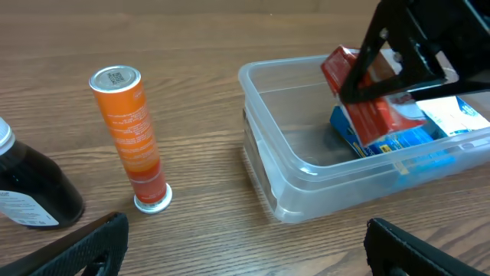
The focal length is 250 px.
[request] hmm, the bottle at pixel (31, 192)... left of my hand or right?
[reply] Left
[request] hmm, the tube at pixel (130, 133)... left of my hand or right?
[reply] Left
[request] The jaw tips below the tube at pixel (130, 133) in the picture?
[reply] Yes
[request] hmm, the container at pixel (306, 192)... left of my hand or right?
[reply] Right
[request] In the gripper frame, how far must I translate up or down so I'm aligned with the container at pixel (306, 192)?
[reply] Down by 1.8 inches
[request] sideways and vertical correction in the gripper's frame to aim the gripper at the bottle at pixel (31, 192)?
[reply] Left by 5.8 inches, down by 1.4 inches
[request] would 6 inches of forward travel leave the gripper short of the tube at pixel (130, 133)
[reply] No
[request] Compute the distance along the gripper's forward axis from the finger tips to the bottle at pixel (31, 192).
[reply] Approx. 2.6 inches
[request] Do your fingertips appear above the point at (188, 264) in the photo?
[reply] Yes
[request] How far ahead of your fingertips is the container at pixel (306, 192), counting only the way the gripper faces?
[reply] Approx. 3.1 inches
